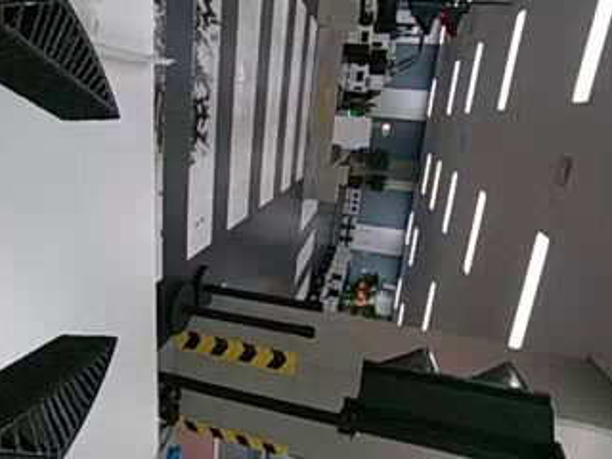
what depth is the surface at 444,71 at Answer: 1179.8 centimetres
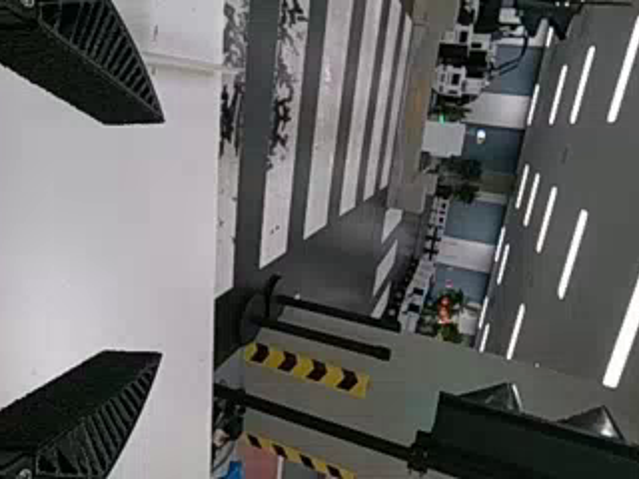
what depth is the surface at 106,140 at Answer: 44.2 centimetres
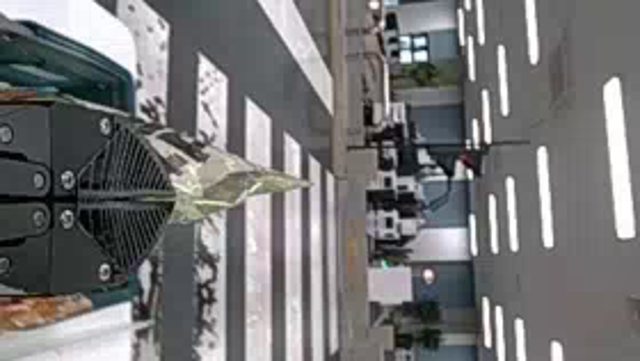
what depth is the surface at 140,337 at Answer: 200.2 centimetres
